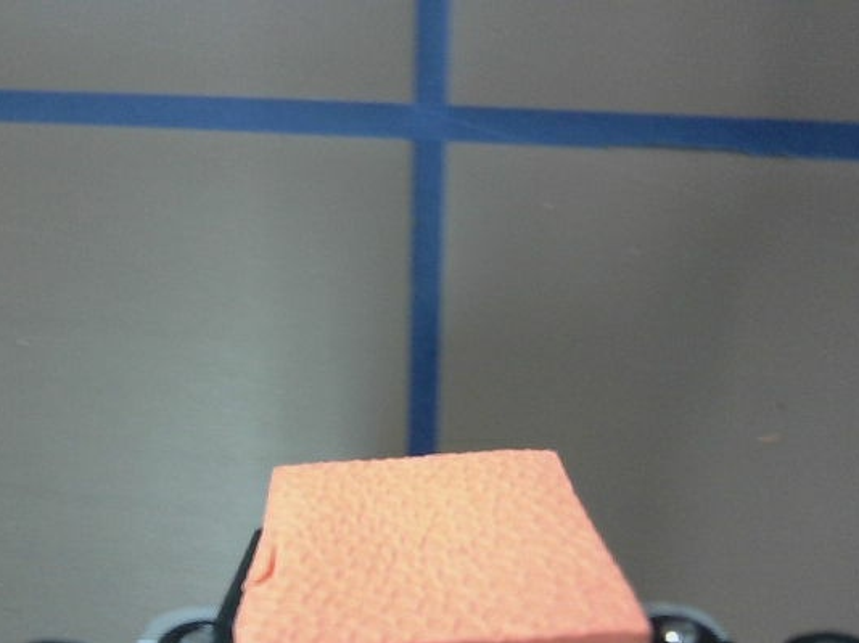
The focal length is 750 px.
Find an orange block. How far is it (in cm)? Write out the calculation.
Pixel: (441, 618)
Edge pixels: (238, 610), (641, 610)
Apparent size = 641 - 238 = 403 px
Actual size ≈ 5.8 cm
Depth = focal length * actual size / apparent size = 750 * 5.8 / 403 = 10.8 cm
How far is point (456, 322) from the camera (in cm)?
23.2
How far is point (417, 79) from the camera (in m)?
0.219
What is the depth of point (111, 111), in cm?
23.5
